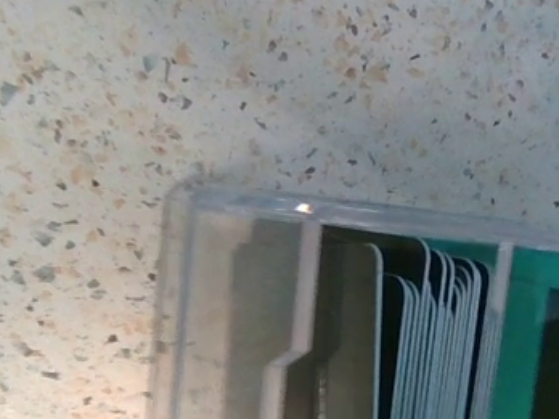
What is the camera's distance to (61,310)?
13.5cm

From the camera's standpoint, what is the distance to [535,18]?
0.528 feet

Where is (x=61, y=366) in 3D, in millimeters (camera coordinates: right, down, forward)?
(-45, 33, 135)

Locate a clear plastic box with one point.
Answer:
[230,357]

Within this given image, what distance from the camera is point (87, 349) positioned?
5.36 inches

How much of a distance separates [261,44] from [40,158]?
0.169 ft

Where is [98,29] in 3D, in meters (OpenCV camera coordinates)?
(-0.035, -0.035, 0.135)

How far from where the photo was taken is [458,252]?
10.9 centimetres

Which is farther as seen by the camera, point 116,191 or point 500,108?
point 500,108

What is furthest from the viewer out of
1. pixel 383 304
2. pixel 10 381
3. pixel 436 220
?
pixel 436 220

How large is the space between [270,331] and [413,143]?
57 mm

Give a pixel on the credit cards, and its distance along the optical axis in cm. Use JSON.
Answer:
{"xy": [431, 357], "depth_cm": 10.2}

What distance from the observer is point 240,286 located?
144mm

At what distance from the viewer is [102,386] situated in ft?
0.450

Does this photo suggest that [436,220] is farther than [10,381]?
Yes

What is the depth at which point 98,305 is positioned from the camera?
137 millimetres

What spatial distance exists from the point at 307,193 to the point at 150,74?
1.64 inches

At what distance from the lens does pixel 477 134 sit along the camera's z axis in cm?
15.8
